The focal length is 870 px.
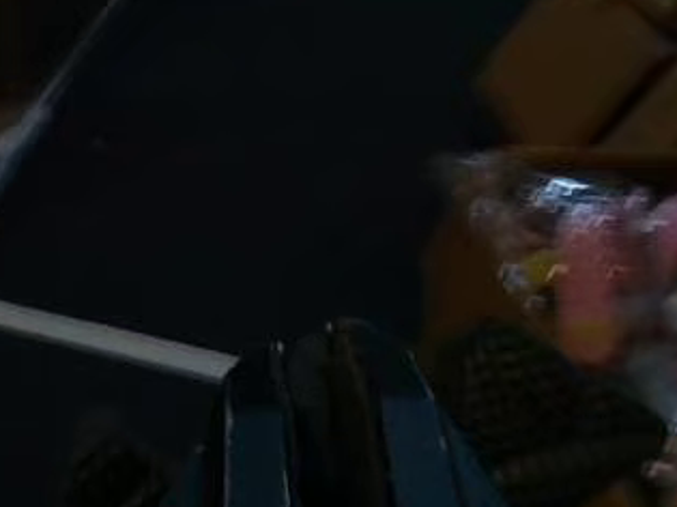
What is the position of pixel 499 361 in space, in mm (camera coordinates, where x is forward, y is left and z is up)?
(126, -22, -15)

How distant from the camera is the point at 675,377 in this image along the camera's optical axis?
0.698m

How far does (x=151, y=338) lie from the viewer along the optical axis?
1.036 meters

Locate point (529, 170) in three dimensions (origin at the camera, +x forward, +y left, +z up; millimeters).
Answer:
(816, -171, 76)

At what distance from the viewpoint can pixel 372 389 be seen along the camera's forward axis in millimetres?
86

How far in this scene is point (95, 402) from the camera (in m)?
0.957

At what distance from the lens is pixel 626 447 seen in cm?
12.3

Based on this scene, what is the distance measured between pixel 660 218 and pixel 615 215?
0.218ft

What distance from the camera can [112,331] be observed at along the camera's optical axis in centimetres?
103.5

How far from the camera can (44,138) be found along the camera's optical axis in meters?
1.275

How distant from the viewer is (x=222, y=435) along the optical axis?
83 millimetres

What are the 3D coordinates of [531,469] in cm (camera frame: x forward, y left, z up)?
(11.5, -2.4, -2.7)

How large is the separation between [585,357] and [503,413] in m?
0.609

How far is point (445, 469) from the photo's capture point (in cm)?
7.8

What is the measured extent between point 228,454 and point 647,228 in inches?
28.94
